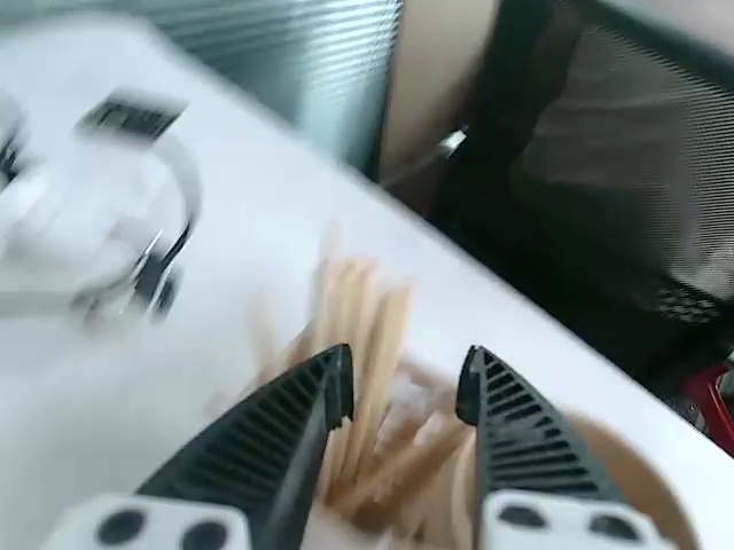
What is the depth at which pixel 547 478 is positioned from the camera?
86 mm

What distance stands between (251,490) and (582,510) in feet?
0.17

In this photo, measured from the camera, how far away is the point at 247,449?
0.09 m

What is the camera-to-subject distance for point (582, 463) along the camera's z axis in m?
0.09

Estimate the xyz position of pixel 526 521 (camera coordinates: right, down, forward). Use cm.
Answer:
(2.1, 3.5, 7.5)

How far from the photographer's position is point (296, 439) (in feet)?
0.32

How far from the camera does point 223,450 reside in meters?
0.09

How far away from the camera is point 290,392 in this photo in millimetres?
112

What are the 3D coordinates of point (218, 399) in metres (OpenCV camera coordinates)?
(-0.103, 0.080, 0.333)

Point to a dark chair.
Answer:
[608, 195]

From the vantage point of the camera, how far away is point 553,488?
8.4 cm

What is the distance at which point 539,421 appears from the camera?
0.331ft

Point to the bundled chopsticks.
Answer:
(365, 327)
